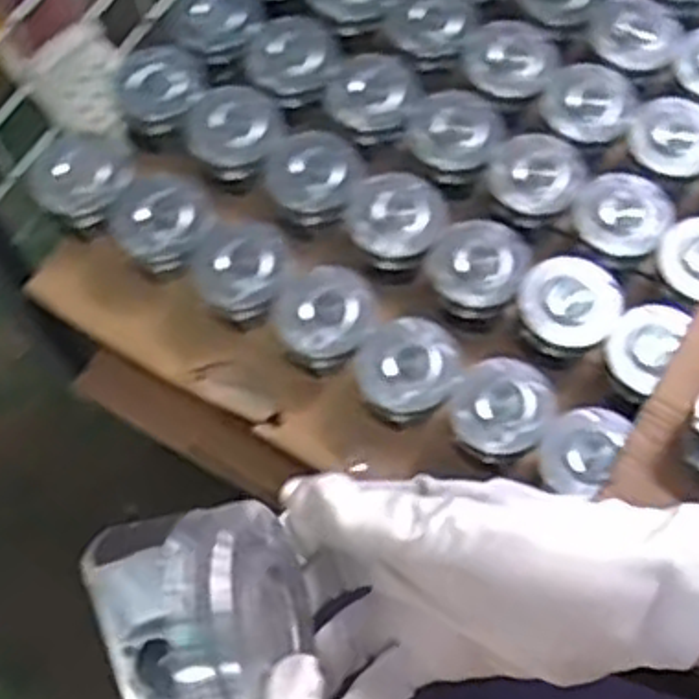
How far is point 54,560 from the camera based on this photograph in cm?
118.2

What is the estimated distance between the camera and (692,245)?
0.808m

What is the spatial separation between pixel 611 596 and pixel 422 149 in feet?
1.938

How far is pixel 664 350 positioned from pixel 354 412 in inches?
9.31

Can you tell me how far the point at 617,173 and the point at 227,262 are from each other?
0.311 metres

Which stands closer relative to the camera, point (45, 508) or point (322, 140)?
point (322, 140)

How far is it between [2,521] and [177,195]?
0.539 meters

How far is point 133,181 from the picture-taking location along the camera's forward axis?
878 millimetres

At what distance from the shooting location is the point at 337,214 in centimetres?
85.2

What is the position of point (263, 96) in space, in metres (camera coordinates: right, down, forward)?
(-0.067, -0.200, 0.882)

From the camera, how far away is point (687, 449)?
2.395 ft

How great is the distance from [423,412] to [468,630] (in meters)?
0.431

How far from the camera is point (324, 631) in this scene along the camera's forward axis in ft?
1.235

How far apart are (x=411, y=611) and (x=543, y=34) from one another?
0.646 m

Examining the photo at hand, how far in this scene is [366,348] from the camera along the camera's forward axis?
0.792m

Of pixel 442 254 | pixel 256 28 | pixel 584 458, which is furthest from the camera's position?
pixel 256 28

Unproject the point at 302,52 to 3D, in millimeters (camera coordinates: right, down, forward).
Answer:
(-37, -240, 903)

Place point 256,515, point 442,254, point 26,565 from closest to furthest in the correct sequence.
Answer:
point 256,515
point 442,254
point 26,565

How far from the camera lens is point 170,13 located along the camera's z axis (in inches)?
35.87

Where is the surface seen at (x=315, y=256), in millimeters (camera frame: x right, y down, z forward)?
(-26, -74, 874)

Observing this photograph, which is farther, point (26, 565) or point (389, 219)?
point (26, 565)

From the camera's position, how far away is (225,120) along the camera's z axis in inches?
34.14
